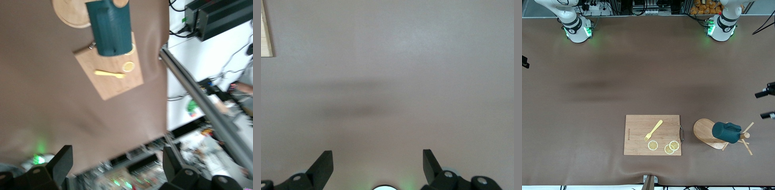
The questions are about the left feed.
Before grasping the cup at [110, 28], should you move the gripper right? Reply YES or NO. NO
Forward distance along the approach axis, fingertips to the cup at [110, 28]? approx. 4.5 inches
